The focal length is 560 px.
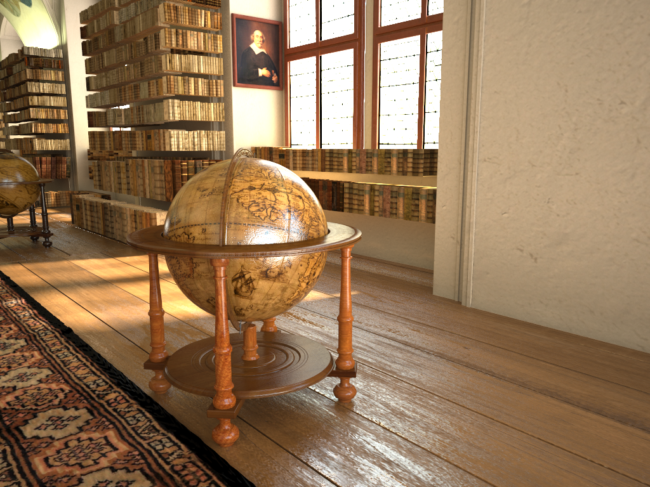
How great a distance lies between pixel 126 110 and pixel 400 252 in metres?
5.11

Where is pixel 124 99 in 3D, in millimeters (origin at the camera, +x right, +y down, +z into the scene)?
(-3143, -2443, 8832)

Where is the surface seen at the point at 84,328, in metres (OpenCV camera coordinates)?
(-1.95, 0.60, 4.56)

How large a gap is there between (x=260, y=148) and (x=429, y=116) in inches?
107

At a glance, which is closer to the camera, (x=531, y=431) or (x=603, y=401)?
(x=531, y=431)

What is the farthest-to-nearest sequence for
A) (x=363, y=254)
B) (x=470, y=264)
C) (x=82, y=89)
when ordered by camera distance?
(x=82, y=89)
(x=363, y=254)
(x=470, y=264)

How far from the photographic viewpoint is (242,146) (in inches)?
330

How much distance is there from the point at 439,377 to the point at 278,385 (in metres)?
1.20

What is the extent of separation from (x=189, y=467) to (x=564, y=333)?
3.17 metres

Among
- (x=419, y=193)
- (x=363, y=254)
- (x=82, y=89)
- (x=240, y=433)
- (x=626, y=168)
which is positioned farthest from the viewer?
(x=82, y=89)

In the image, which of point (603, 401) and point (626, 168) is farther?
point (626, 168)

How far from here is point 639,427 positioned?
2.95 meters

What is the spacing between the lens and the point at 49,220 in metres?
11.4

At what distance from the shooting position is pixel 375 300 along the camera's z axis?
17.8 ft

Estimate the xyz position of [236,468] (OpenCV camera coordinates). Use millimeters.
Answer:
(-404, 976, 2568)

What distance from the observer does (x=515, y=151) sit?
465cm

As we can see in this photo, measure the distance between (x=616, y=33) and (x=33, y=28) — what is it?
1560 centimetres

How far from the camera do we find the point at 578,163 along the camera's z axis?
426 centimetres

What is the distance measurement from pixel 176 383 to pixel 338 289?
305cm

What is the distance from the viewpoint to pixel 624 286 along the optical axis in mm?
4102

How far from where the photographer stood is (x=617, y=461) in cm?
262

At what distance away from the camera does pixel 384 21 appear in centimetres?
690

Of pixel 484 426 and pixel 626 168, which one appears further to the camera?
pixel 626 168
